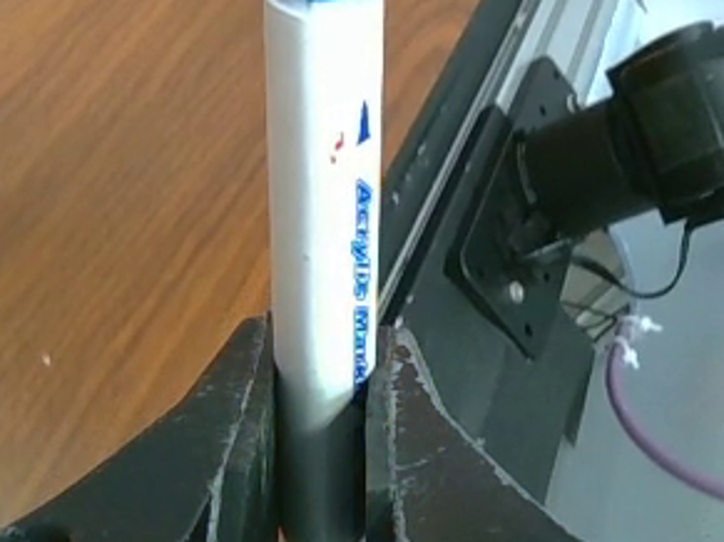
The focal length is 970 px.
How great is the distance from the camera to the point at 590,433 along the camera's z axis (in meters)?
0.497

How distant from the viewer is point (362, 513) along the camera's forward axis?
5.02 inches

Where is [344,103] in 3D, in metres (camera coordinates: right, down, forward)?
(-0.002, -0.017, 0.100)

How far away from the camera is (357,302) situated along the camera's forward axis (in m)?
0.112

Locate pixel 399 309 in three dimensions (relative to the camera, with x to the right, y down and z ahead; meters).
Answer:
(0.016, 0.016, 0.421)

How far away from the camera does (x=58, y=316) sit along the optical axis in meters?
0.298

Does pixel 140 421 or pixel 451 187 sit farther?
pixel 451 187

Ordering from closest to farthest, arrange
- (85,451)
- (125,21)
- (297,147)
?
(297,147), (85,451), (125,21)

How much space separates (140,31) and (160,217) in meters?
0.073

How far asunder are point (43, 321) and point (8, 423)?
3.2 cm

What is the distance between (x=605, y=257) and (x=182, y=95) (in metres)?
0.298

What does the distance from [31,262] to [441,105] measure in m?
0.258

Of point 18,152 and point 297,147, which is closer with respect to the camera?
point 297,147

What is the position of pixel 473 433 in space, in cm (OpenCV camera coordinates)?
(4.8, 6.9, 42.5)

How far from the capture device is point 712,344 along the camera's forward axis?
64.1cm

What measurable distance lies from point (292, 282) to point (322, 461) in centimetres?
2.4

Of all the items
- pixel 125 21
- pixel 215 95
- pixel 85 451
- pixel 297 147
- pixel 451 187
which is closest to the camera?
pixel 297 147

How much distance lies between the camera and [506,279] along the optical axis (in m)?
0.471

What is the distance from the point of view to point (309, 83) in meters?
0.098

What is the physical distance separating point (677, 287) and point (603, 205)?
175mm

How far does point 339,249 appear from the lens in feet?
0.353

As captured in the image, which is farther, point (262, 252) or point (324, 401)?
point (262, 252)

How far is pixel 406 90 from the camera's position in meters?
0.475
